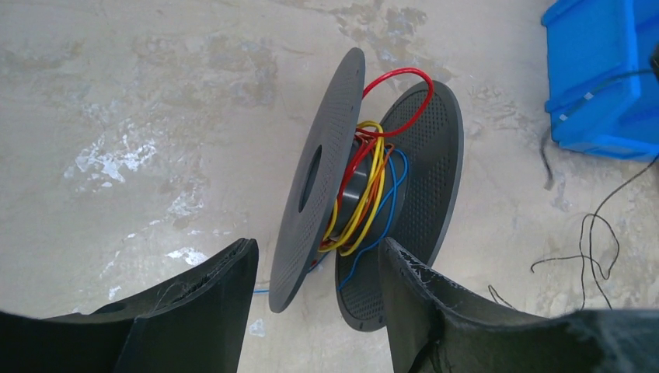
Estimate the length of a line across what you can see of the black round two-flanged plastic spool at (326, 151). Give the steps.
Actual span ≈ 17.3 cm
Edge pixels: (274, 312), (360, 49)
Span in pixels = √((360 − 274)² + (312 − 49)²) = 277 px
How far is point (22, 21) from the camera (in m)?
0.310
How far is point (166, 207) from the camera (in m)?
0.319
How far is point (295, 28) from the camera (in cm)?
38.3
